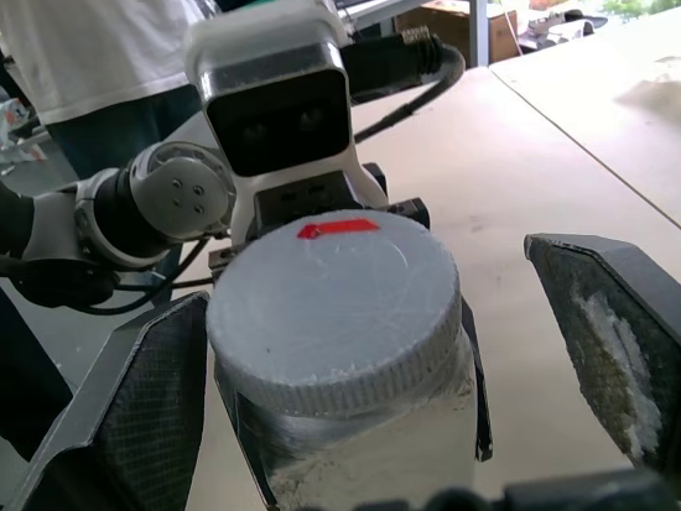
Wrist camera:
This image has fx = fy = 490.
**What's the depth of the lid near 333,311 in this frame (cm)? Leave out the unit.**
8.4

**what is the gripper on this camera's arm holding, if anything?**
nothing

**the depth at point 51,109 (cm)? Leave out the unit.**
94.7

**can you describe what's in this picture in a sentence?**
a clear jar with a grey screw-on lid marked with a red arrow is between the black gripper fingers, with another robot arm behind it over a pale table and a person in a white top in the background.

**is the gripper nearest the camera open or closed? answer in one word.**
open

